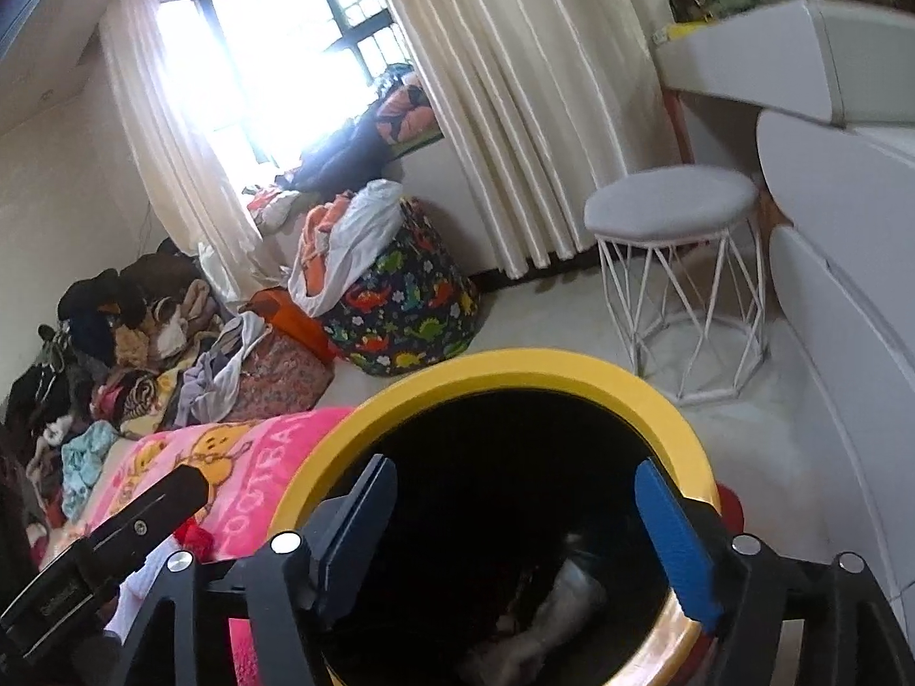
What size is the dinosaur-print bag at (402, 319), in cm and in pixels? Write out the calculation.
Physical span ≈ 50.1 cm
Edges: (365, 372), (448, 254)
Span in the image = √((448 - 365)² + (372 - 254)²) = 144 px
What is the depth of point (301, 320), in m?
1.577
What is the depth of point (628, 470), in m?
0.253
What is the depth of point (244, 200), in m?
1.549
